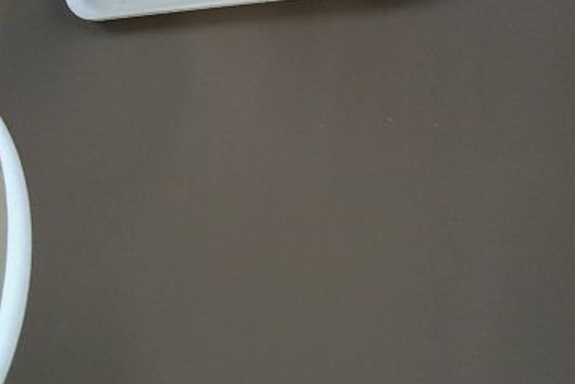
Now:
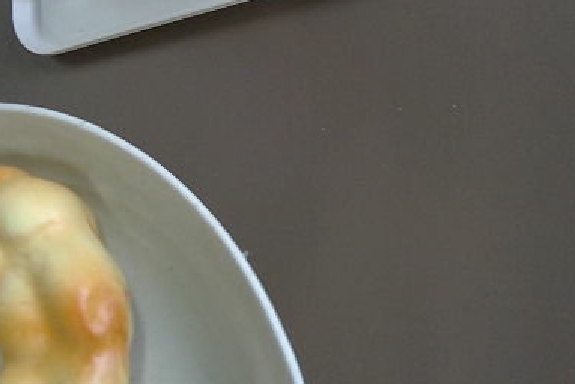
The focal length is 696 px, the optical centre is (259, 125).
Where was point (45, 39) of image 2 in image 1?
[89, 5]
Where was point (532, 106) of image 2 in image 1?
[500, 136]
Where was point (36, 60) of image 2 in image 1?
[81, 23]
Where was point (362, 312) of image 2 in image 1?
[328, 289]
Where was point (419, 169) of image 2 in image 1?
[396, 175]
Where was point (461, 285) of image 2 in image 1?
[415, 280]
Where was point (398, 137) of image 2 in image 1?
[382, 145]
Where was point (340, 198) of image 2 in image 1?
[325, 189]
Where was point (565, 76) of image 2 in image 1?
[533, 114]
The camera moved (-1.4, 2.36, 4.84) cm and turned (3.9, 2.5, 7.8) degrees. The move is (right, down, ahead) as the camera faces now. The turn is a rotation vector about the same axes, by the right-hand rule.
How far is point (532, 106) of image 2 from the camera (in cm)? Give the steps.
Same point in image 1: (500, 136)
Lens distortion: small
With the camera's turn undone = (500, 136) rotated by (-3.9, -2.5, -7.8) degrees = (469, 152)
Parallax in x = 469 - 532 = -63 px
Pixels from centre = 469 - 259 = 210 px
Depth = (focal length * move right - pixels from centre * move ahead) / parallax = (696 * (-1.4) - 210 * 4.84) / (-63) = (-974.4 - 1016.4) / (-63) = -1990.8 / (-63) = 31.6 cm
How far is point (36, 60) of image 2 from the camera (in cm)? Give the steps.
Same point in image 1: (81, 23)
Lens distortion: small
With the camera's turn undone = (81, 23) rotated by (-3.9, -2.5, -7.8) degrees = (40, 97)
Parallax in y = 97 - 60 = 37 px
Pixels from centre = 97 - 125 = -28 px
Depth = (focal length * move down - pixels from centre * move ahead) / parallax = (696 * 2.36 - (-28) * 4.84) / 37 = (1642.56 - (-135.52)) / 37 = 1778.08 / 37 = 48.1 cm
